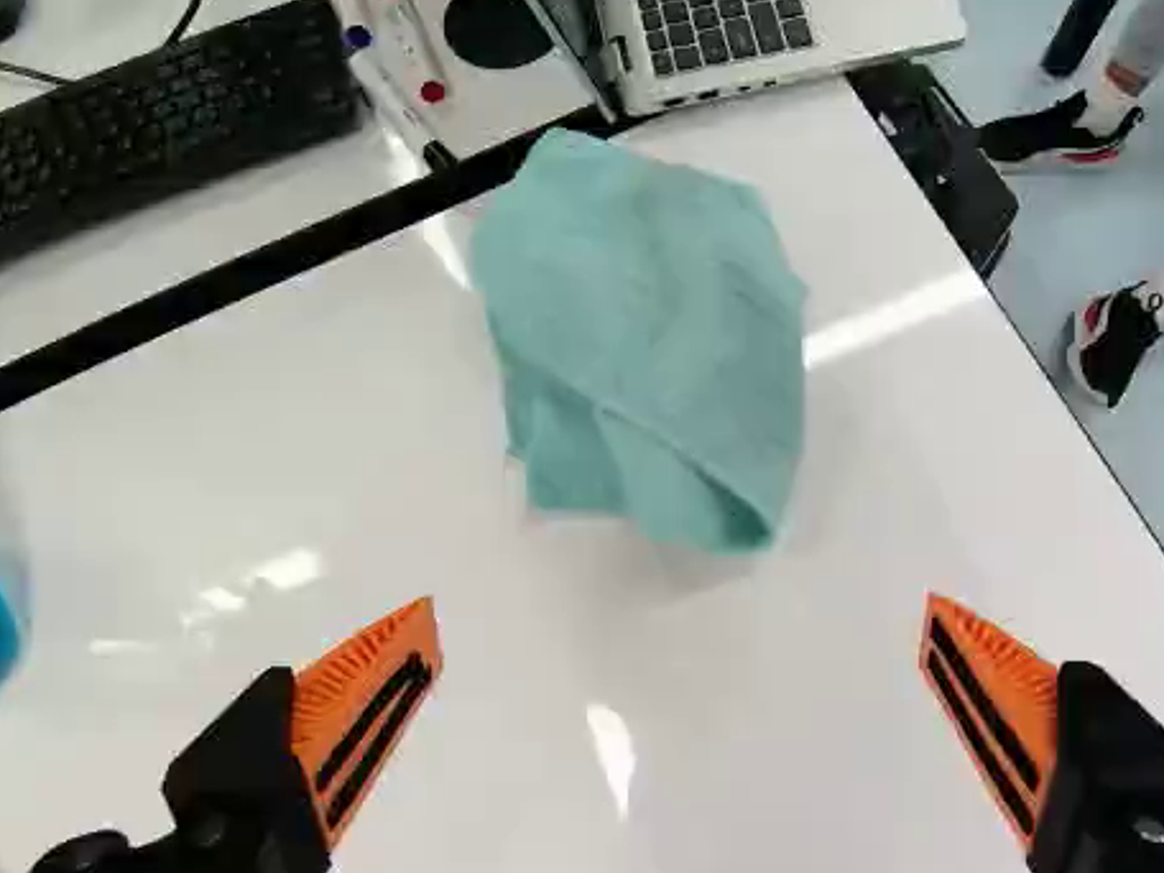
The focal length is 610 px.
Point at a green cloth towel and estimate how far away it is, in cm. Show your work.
Pixel: (634, 276)
Endpoints: (589, 512), (686, 168)
Span in pixels = sqrt((686 - 589)^2 + (512 - 168)^2) = 357 px
Physical span: about 19.9 cm
Distance = focal length * physical span / span in pixels = 610 * 19.9 / 357 = 34.0 cm
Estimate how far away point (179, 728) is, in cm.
32.6
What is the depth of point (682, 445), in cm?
29.4
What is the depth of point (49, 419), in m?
0.378
